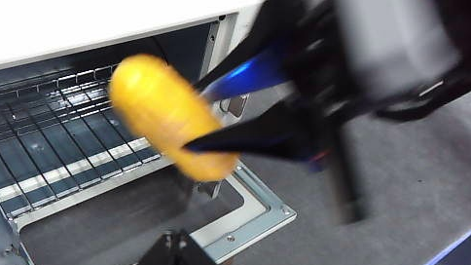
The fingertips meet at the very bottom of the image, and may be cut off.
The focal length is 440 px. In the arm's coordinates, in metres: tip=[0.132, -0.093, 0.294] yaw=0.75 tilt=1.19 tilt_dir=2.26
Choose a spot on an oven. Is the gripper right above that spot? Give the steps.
Oven: pixel (5, 35)
Where the gripper would land: below the picture
Offset right in the picture ≈ -0.120 m
Offset up in the picture ≈ 0.238 m
Picture right, in the arm's axes = (cos(yaw), sin(yaw)) = (cos(0.75), sin(0.75)) = (0.732, 0.682)
Picture up, in the arm's axes = (-sin(yaw), cos(yaw)) = (-0.682, 0.732)
Move = offset right × picture right + offset up × picture up = -0.120 × (0.732, 0.682) + 0.238 × (-0.682, 0.732) = (-0.250, 0.092) m
Target = tip + move = (0.132, -0.093) + (-0.250, 0.092) = (-0.118, -0.001) m
Length of the move = √((-0.250)² + 0.092²) = 0.266 m
Lined up (within 0.02 m)? 0.266 ≥ 0.02, so no
